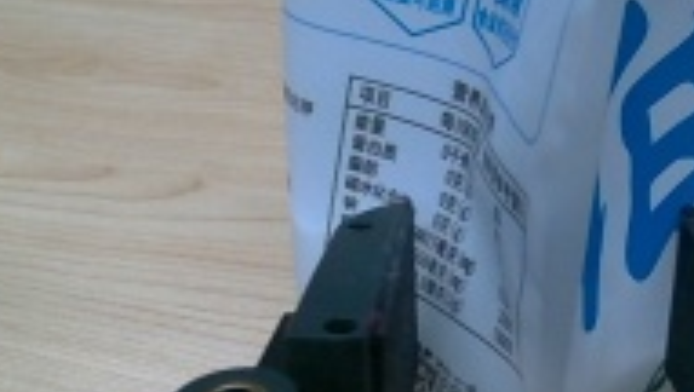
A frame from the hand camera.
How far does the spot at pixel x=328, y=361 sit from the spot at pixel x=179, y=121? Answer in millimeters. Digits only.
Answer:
242
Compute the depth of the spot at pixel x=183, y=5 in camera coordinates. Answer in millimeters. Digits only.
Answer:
375
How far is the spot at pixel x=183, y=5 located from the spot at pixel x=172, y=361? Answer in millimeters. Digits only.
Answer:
204
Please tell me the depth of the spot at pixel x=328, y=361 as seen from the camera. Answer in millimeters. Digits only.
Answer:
74
